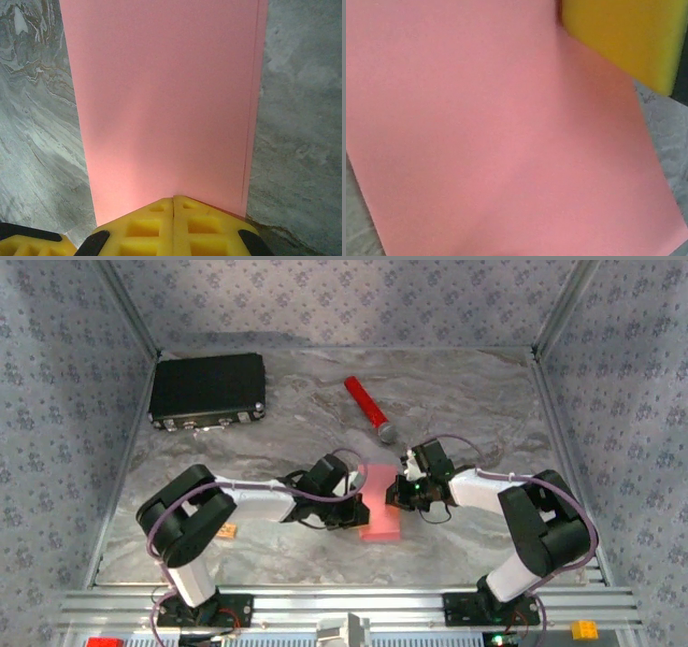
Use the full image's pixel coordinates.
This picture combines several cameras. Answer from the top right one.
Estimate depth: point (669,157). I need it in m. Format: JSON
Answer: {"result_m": 0.191}
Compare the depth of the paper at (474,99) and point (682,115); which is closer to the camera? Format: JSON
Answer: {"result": "paper at (474,99)"}
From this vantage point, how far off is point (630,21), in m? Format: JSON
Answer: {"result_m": 0.085}
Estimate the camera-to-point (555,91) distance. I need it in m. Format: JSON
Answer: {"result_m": 0.112}
